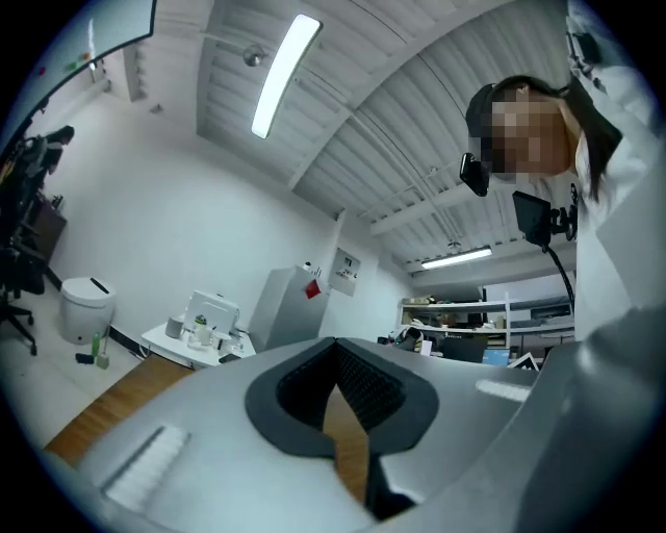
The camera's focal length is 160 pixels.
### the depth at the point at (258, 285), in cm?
173.8 cm

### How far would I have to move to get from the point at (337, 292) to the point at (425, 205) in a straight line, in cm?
171.2 cm

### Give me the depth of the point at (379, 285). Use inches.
116.1 in

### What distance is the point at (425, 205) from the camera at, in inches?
76.3 in

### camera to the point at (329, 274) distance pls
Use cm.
210.9 cm

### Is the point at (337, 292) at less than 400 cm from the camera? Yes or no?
yes

